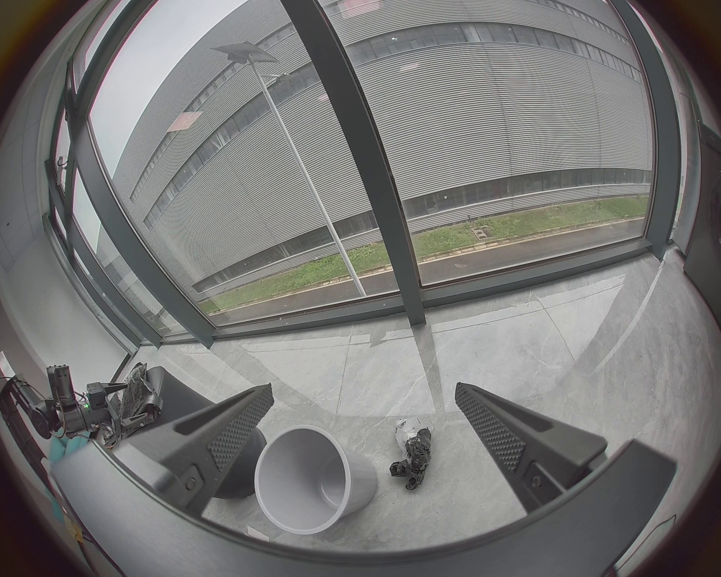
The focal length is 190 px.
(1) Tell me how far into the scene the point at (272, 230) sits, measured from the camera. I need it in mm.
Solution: approximately 708 mm
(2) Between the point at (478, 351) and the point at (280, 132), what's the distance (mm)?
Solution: approximately 942 mm
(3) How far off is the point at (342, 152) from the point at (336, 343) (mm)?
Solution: approximately 726 mm
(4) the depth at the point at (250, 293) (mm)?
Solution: approximately 974 mm
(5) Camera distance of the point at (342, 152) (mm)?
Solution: approximately 515 mm
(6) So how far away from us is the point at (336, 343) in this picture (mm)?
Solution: approximately 833 mm
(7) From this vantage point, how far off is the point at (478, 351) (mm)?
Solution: approximately 563 mm
